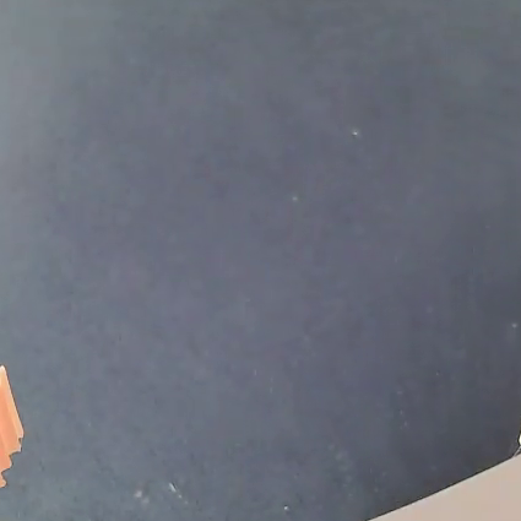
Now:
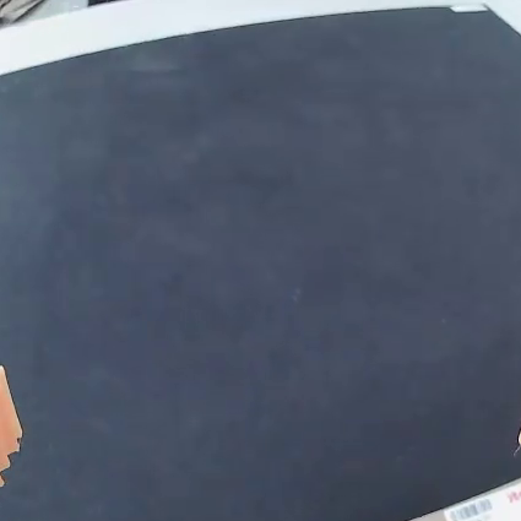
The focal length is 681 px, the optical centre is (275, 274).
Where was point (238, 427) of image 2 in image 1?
[298, 314]
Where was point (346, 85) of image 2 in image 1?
out of view
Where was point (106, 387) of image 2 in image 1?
[131, 290]
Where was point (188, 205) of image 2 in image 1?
[211, 47]
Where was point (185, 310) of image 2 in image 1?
[219, 173]
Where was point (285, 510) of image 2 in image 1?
[367, 422]
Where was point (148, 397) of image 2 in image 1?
[184, 293]
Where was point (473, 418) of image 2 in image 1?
out of view
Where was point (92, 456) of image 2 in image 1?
[122, 382]
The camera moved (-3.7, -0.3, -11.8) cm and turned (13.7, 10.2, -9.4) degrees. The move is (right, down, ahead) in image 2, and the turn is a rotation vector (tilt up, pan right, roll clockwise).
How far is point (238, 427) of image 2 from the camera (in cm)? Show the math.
Same point in image 1: (298, 314)
Lens distortion: small
With the camera's turn undone = (298, 314) rotated by (-13.7, -10.2, 9.4) degrees = (153, 477)
Parallax in x = 153 - 238 = -85 px
Pixels from centre = 153 - 275 = -122 px
Depth = (focal length * move right - pixels from centre * move ahead) / parallax = (681 * (-3.7) - (-122) * (-11.8)) / (-85) = (-2519.7 - 1439.6) / (-85) = -3959.3 / (-85) = 46.6 cm
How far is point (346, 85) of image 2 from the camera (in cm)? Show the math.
Same point in image 1: out of view, so can't triangulate
Depth by eye ~ 76.2 cm
